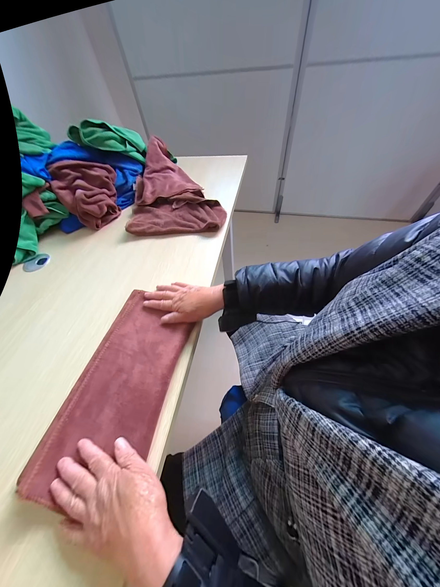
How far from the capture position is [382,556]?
9.0cm

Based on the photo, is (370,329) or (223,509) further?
(223,509)

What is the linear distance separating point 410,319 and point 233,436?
0.39m

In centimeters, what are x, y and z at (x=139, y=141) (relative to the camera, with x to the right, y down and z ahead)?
(-33.2, -62.3, 80.7)

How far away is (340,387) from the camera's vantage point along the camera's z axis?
0.15 metres

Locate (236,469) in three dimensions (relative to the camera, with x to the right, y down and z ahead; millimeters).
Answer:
(29, 317, 354)

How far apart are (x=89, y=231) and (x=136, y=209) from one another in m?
0.17

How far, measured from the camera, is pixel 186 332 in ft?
1.21

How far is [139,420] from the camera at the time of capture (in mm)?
291

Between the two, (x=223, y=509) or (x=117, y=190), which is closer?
(x=223, y=509)

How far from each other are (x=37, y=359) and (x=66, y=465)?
0.703 feet

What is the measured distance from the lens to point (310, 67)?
1.33m

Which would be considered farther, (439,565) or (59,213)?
(59,213)

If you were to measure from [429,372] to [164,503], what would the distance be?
288 mm

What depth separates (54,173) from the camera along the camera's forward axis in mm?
643

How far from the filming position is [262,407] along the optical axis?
335 millimetres

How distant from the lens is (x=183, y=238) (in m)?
0.57

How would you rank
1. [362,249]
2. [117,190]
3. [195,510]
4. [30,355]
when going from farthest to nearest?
[117,190] > [30,355] > [362,249] > [195,510]

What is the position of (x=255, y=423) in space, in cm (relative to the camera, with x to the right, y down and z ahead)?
(6.3, 22.9, 34.7)

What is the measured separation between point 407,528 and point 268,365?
0.35 m

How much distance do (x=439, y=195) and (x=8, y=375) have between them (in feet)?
9.38

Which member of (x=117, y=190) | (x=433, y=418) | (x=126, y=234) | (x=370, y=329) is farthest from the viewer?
(x=117, y=190)

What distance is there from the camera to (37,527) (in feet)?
0.82
